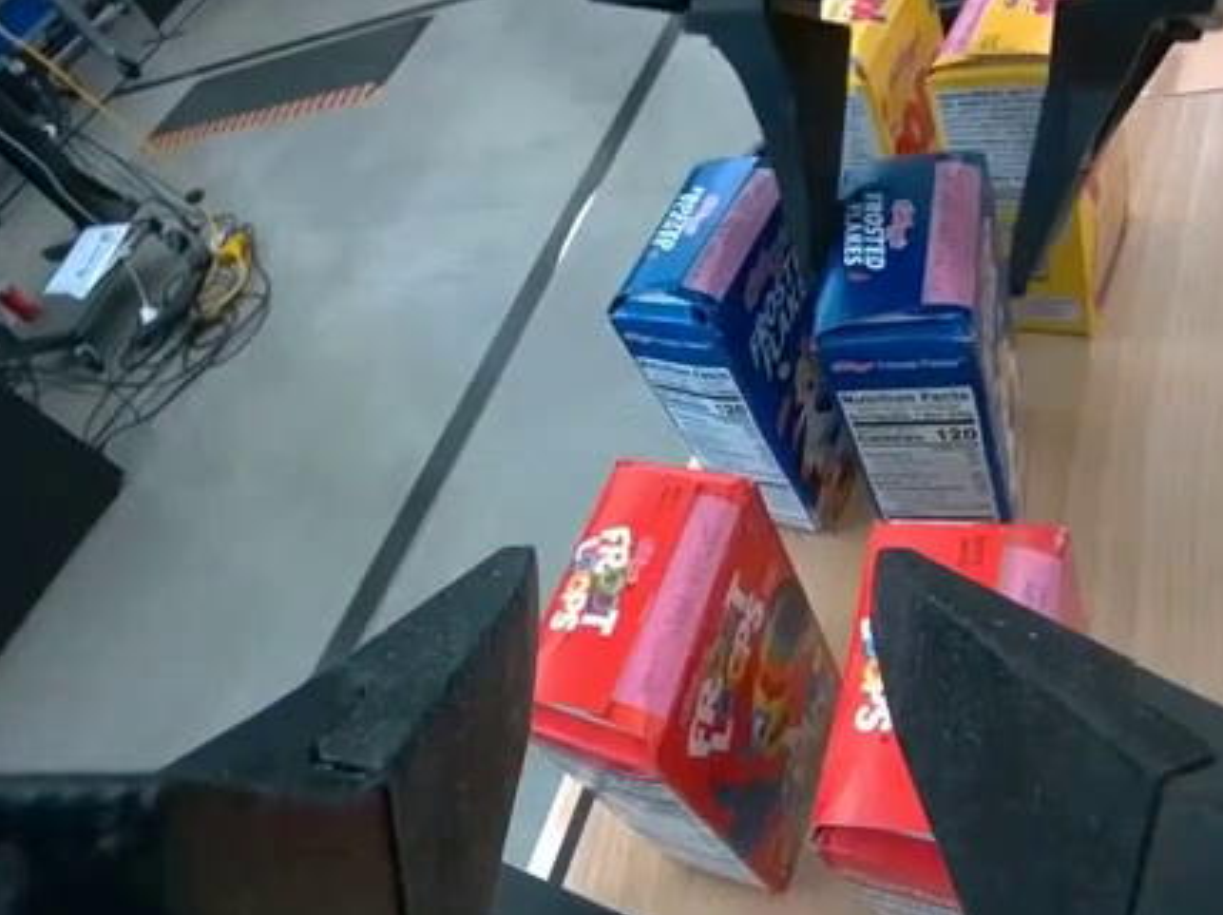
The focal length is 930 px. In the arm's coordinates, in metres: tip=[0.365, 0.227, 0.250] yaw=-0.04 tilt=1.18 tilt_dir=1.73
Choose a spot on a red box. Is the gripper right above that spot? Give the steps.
Red box: at (873, 830)
Where the gripper would land: (886, 831)
Gap right in the picture ≈ -0.003 m
Gap up in the picture ≈ 0.001 m
Picture right, in the arm's axes = (cos(yaw), sin(yaw)) = (cos(-0.04), sin(-0.04)) = (0.999, -0.040)
Picture up, in the arm's axes = (-sin(yaw), cos(yaw)) = (0.040, 0.999)
Move = gap right * picture right + gap up * picture up = -0.003 * (0.999, -0.040) + 0.001 * (0.040, 0.999) = (-0.003, 0.001) m
Target = tip + move = (0.365, 0.227) + (-0.003, 0.001) = (0.362, 0.228) m
Length of the move = sqrt((-0.003)^2 + 0.001^2) = 0.003 m
Lined up (within 0.02 m)? 0.003 < 0.02, so yes
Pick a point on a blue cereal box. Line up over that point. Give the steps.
Blue cereal box: at (714, 303)
Where the gripper would land: (886, 831)
Gap right in the picture ≈ -0.019 m
Gap up in the picture ≈ 0.149 m
Picture right, in the arm's axes = (cos(yaw), sin(yaw)) = (cos(-0.04), sin(-0.04)) = (0.999, -0.040)
Picture up, in the arm's axes = (-sin(yaw), cos(yaw)) = (0.040, 0.999)
Move = gap right * picture right + gap up * picture up = -0.019 * (0.999, -0.040) + 0.149 * (0.040, 0.999) = (-0.013, 0.150) m
Target = tip + move = (0.365, 0.227) + (-0.013, 0.150) = (0.352, 0.377) m
Length of the move = sqrt((-0.013)^2 + 0.150^2) = 0.151 m
Lined up to begin with (within 0.02 m)? 0.151 >= 0.02, so no
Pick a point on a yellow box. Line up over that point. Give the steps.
Yellow box: at (987, 84)
Where the gripper would land: (886, 831)
Gap right in the picture ≈ 0.076 m
Gap up in the picture ≈ 0.211 m
Picture right, in the arm's axes = (cos(yaw), sin(yaw)) = (cos(-0.04), sin(-0.04)) = (0.999, -0.040)
Picture up, in the arm's axes = (-sin(yaw), cos(yaw)) = (0.040, 0.999)
Move = gap right * picture right + gap up * picture up = 0.076 * (0.999, -0.040) + 0.211 * (0.040, 0.999) = (0.084, 0.208) m
Target = tip + move = (0.365, 0.227) + (0.084, 0.208) = (0.449, 0.435) m
Length of the move = sqrt(0.084^2 + 0.208^2) = 0.224 m
Lined up to begin with (within 0.02 m)? 0.224 >= 0.02, so no
